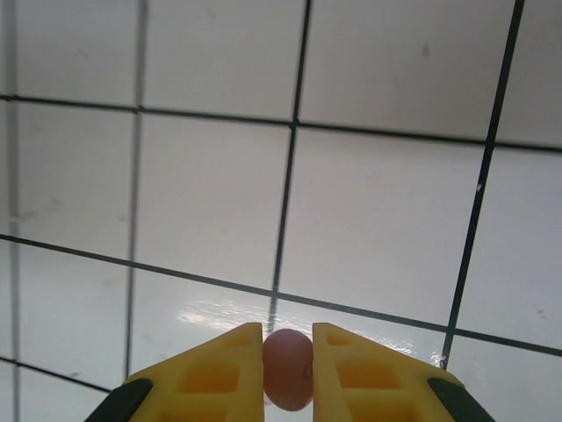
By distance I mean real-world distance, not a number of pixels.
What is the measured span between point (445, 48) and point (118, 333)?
0.870 feet

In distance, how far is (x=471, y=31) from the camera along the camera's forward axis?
6.52 inches

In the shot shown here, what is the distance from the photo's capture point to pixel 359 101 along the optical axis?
0.599 ft

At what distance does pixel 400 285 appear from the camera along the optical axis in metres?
0.190

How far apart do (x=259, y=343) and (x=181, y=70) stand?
0.178m

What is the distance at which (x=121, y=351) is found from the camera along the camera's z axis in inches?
9.57

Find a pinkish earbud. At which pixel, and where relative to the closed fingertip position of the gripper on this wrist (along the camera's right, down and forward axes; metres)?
(287,369), offset (0.000, 0.004, -0.006)

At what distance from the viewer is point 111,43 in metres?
0.212

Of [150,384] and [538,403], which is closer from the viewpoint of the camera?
[150,384]

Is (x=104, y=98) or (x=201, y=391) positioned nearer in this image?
(x=201, y=391)

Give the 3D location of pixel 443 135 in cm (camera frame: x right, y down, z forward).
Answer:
(8.2, -4.0, 17.5)

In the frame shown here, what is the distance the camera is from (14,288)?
0.259 metres

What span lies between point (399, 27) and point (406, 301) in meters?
0.144

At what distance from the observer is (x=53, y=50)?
0.223 metres

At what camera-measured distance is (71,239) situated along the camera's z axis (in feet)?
0.788

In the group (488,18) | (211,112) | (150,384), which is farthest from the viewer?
(211,112)

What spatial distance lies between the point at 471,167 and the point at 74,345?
0.287 m

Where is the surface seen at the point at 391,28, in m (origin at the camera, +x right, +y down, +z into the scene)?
(0.056, -0.094, 0.174)
